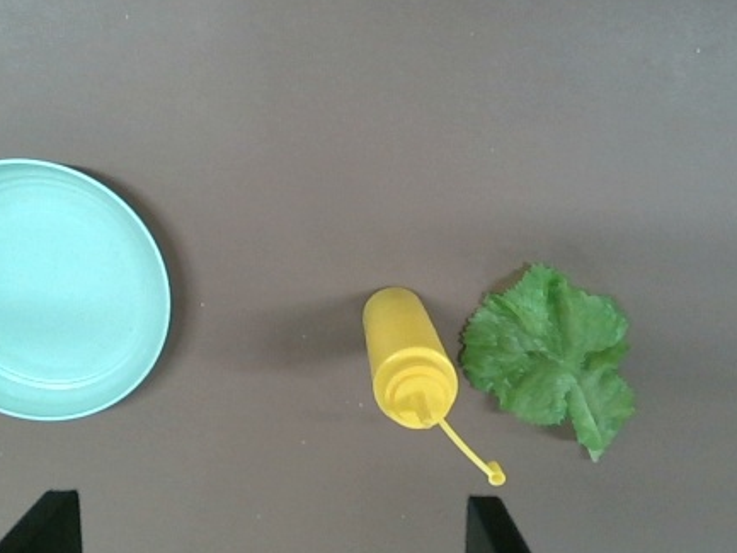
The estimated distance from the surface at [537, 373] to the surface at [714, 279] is 6 inches.
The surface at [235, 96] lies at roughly 18 inches from the camera.
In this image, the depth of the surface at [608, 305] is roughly 20 inches.
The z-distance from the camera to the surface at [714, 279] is 20 inches.
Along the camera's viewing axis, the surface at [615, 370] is 21 inches out.
